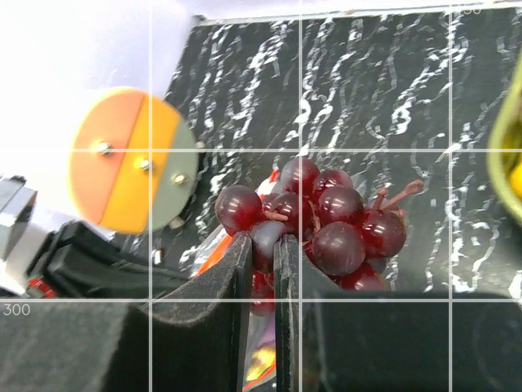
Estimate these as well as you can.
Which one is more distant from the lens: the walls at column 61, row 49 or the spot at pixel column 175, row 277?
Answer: the walls at column 61, row 49
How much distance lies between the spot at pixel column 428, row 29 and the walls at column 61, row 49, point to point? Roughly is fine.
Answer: about 66 centimeters
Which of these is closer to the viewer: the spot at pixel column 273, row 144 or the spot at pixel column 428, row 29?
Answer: the spot at pixel column 428, row 29
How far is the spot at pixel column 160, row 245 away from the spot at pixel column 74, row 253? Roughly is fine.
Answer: about 45 centimeters
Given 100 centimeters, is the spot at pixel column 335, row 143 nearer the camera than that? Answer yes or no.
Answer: yes
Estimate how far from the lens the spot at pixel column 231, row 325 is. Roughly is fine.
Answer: about 8 centimeters
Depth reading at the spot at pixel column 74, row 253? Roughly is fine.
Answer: about 27 centimeters
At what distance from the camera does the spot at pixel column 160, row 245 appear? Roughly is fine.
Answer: about 72 centimeters
